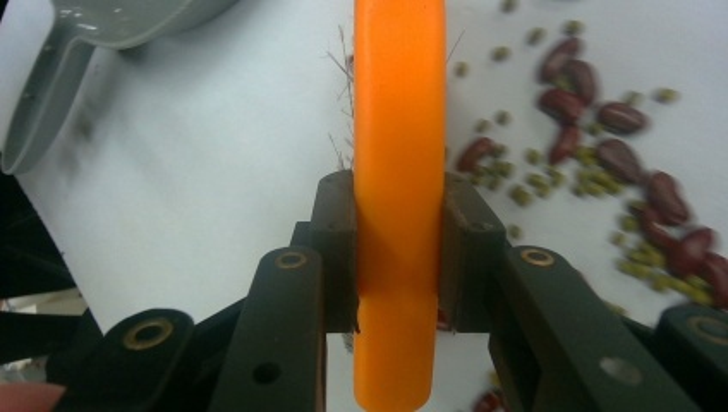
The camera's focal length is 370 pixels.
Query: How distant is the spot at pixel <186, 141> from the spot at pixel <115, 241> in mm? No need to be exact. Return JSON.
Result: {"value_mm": 89}
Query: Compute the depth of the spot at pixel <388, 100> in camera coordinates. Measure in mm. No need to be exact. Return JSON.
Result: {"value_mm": 75}
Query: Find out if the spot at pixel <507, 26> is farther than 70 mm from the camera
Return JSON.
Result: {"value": true}
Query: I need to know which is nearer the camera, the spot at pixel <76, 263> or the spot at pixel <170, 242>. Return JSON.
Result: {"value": "spot at pixel <170, 242>"}
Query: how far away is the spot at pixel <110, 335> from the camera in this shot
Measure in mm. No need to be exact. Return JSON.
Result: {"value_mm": 57}
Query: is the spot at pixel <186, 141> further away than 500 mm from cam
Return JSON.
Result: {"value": false}
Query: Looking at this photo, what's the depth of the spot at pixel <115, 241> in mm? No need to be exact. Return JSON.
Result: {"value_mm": 243}
